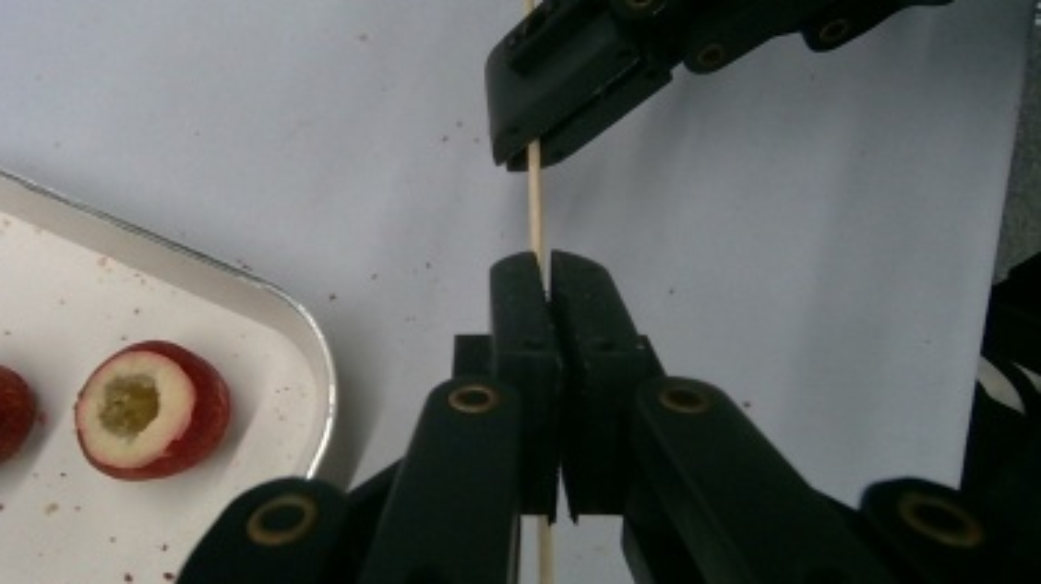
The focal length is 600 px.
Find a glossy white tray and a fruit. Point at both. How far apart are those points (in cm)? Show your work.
Glossy white tray: pixel (34, 283), depth ~ 15.9 cm
Fruit: pixel (153, 397), depth ~ 13.5 cm
Offset in the image plane ~ 5.2 cm
Depth offset = 15.9 - 13.5 = 2.4 cm
Total distance = sqrt(offset in the image plane**2 + depth offset**2) = sqrt(5.2**2 + 2.4**2) = 5.7 cm
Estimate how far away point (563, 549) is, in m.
0.136
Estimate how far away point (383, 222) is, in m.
0.165
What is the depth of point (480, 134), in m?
0.173
